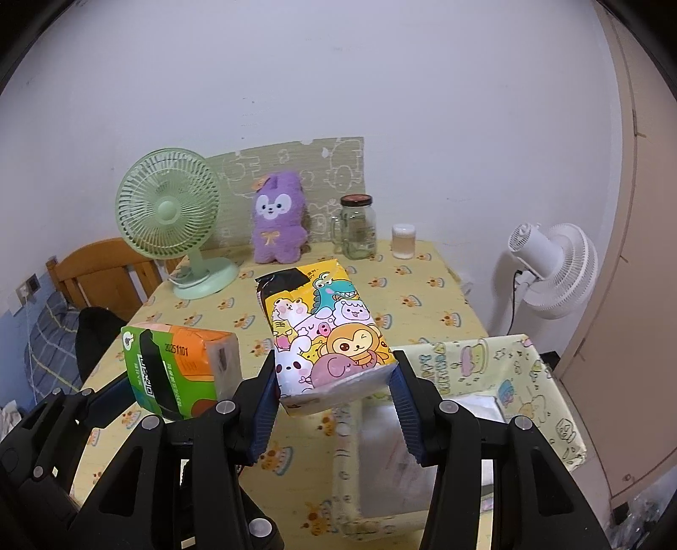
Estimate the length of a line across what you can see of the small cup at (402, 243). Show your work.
Real span: about 8.1 cm
Opposite edges: (402, 259), (403, 224)
Span in pixels = sqrt((403 - 402)^2 + (259 - 224)^2) = 35 px
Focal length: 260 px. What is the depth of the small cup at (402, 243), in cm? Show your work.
Depth = focal length * real span / span in pixels = 260 * 8.1 / 35 = 60.2 cm
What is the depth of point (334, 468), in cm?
14.0
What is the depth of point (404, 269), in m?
0.545
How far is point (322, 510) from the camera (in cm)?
18.1
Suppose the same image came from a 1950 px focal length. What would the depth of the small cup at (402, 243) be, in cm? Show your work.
Depth = focal length * real span / span in pixels = 1950 * 8.1 / 35 = 451.3 cm
